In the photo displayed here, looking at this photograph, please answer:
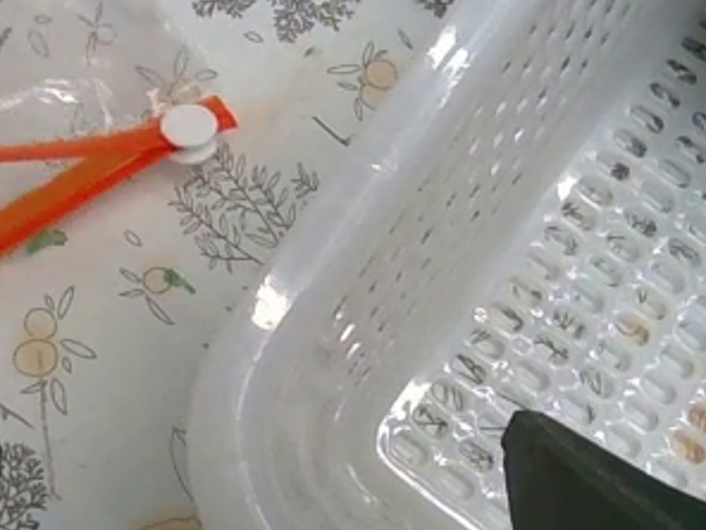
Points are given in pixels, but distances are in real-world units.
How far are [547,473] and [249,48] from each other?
0.197m

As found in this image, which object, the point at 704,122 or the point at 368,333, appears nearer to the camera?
the point at 368,333

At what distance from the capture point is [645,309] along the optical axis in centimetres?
28.7

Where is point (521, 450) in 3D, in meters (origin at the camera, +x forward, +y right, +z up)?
(0.143, 0.025, -0.028)

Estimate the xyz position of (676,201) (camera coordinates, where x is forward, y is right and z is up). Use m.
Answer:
(0.292, 0.096, 0.019)

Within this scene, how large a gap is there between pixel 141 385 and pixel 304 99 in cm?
10.0

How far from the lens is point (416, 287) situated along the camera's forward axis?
0.234m

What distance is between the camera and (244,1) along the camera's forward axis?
296 mm

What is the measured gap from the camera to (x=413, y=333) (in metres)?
0.261

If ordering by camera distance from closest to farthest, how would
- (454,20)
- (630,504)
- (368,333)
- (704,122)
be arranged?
(630,504) → (454,20) → (368,333) → (704,122)

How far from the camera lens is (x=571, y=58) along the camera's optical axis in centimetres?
24.8

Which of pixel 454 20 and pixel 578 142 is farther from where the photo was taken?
pixel 578 142

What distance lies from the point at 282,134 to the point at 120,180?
0.051 metres

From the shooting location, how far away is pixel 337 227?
17.3cm

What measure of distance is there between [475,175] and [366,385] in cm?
6.6

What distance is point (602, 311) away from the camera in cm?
28.2

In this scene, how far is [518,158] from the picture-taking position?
0.845 feet

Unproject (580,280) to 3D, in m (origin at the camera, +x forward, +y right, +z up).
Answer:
(0.284, 0.066, -0.005)

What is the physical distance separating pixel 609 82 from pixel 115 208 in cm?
15.2

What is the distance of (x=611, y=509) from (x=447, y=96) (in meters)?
0.097

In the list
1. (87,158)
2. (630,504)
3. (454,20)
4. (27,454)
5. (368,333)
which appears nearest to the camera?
(630,504)

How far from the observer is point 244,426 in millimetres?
164

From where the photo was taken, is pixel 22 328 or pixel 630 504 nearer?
pixel 630 504
